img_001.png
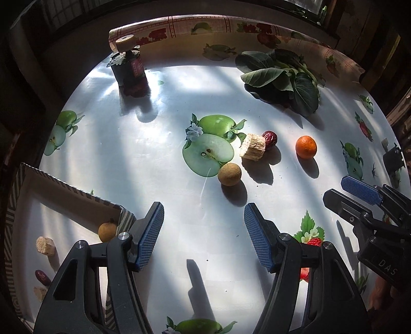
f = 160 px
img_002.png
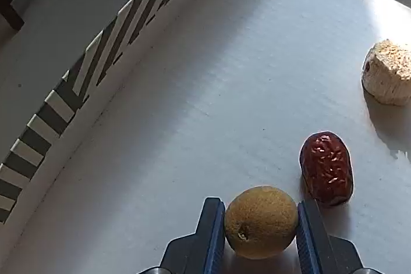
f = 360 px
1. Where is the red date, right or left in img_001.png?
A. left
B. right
B.
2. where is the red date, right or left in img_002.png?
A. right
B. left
A.
